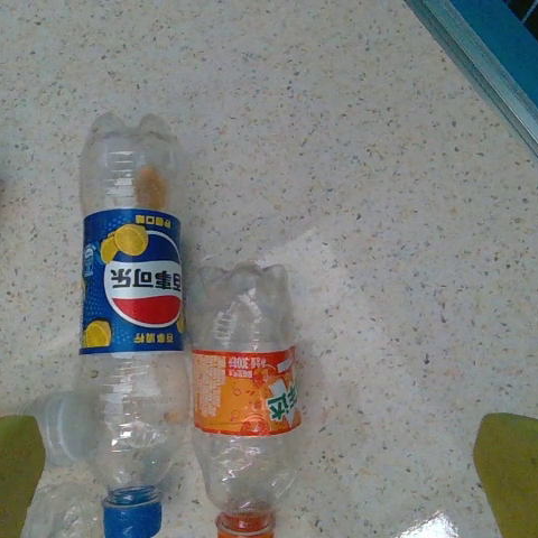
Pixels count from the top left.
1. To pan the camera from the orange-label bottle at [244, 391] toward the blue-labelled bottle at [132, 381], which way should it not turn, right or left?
right
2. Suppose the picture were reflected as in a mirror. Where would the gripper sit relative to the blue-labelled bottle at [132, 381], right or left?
left
